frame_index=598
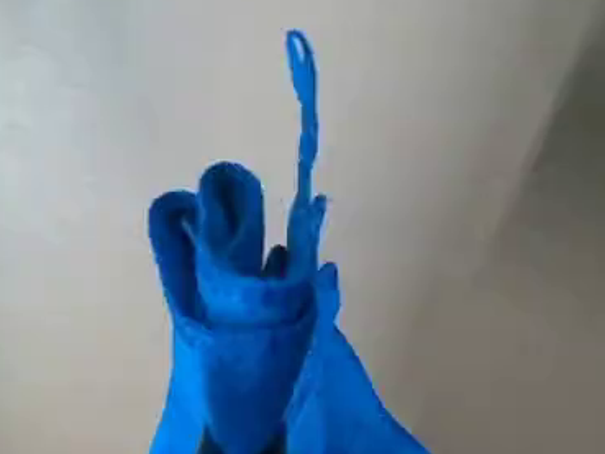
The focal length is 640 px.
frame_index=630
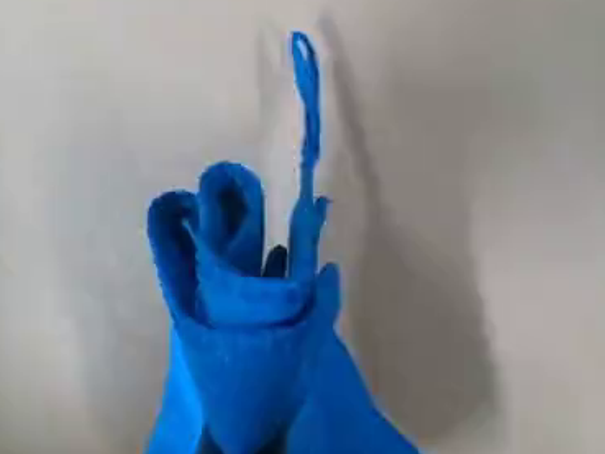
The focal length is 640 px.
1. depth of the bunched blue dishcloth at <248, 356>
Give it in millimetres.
124mm.
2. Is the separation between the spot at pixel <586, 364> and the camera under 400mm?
Yes.
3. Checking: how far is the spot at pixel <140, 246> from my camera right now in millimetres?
254mm.
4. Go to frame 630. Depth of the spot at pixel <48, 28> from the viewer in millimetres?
247mm.
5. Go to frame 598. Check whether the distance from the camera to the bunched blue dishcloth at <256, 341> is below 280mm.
Yes.
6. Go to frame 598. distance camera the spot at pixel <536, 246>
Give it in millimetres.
416mm.
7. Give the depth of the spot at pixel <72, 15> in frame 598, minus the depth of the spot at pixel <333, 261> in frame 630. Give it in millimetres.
137mm.
